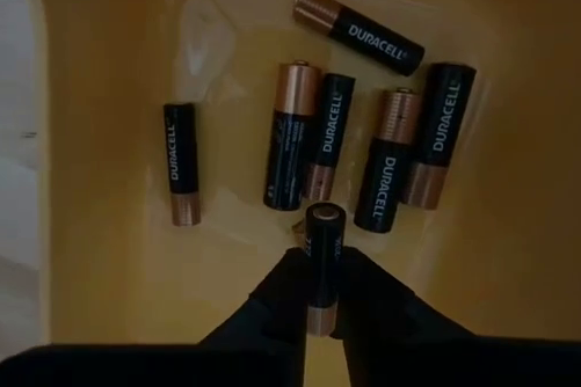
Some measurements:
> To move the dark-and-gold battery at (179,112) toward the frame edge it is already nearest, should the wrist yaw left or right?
right
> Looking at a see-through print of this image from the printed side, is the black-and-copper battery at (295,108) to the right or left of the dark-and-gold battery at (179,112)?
right
